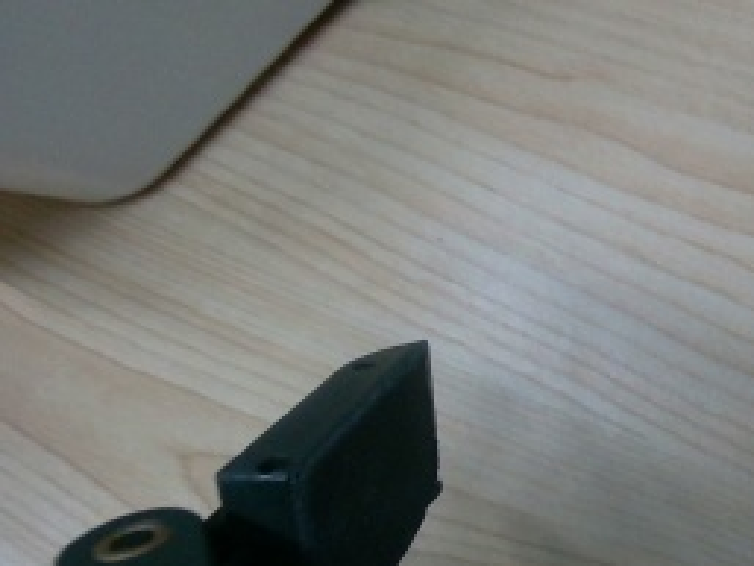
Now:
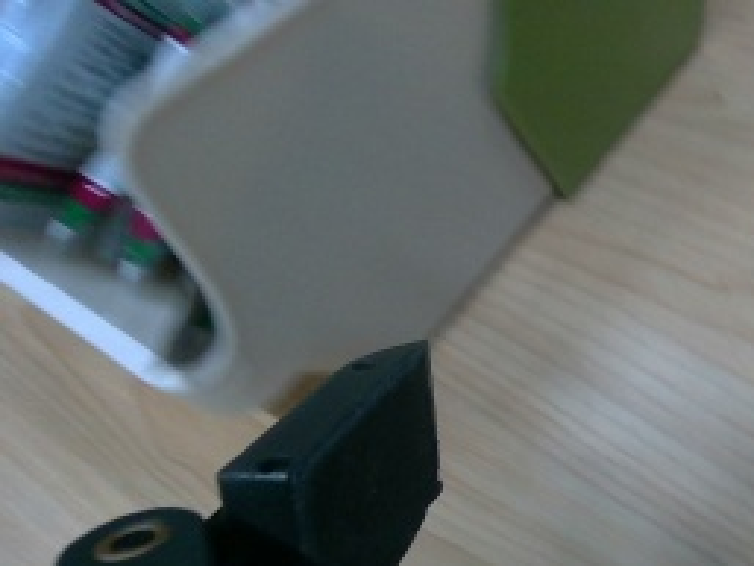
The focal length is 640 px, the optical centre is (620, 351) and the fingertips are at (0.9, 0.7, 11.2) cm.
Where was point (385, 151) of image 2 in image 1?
out of view
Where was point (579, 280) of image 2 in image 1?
[386, 81]
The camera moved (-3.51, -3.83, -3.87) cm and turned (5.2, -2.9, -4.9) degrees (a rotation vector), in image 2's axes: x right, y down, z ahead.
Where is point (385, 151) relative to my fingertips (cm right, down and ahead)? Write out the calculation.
Same point in image 1: out of view, so can't triangulate
Estimated depth: about 15.4 cm
Right of the camera = (x - centre x) * depth / focal length = (385 - 620) * 15.4 / 640 = -5.7 cm
Down from the camera = (y - centre y) * depth / focal length = (151 - 351) * 15.4 / 640 = -4.8 cm
From the fingertips = (right, down, depth) - fingertips = (-5.7, -4.8, 15.4) - (0.9, 0.7, 11.2) = (-6.6, -5.5, 4.2) cm
Is that point where the fingertips would close? no
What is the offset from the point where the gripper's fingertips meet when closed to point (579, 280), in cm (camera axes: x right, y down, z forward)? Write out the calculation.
Same point in image 1: (386, 81)
Lens distortion: small
Without the rotation = (386, 81) rotated by (-5.2, 2.9, 4.9) degrees = (449, 134)
Parallax in y = 134 - 280 = -146 px
Pixels from centre = 134 - 351 = -217 px
Depth = (focal length * move down - pixels from centre * move ahead) / parallax = (640 * (-3.83) - (-217) * (-3.87)) / (-146) = (-2451.2 - 839.79) / (-146) = -3290.99 / (-146) = 22.5 cm
Right of the camera = (x - centre x) * depth / focal length = (579 - 620) * 22.5 / 640 = -1.4 cm
Down from the camera = (y - centre y) * depth / focal length = (280 - 351) * 22.5 / 640 = -2.5 cm
From the fingertips = (right, down, depth) - fingertips = (-1.4, -2.5, 22.5) - (0.9, 0.7, 11.2) = (-2.3, -3.2, 11.3) cm
Is that point where the fingertips would close? no
